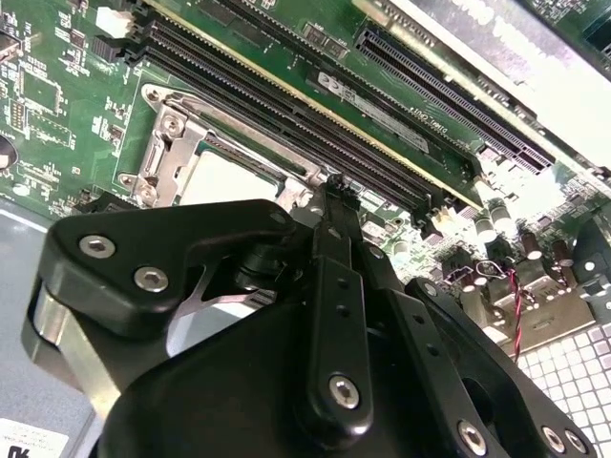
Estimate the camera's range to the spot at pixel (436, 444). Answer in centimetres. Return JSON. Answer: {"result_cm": 6.3}
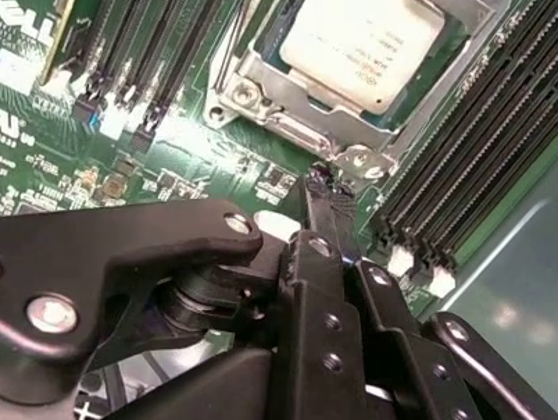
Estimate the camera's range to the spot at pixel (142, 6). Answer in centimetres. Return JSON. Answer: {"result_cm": 17.7}
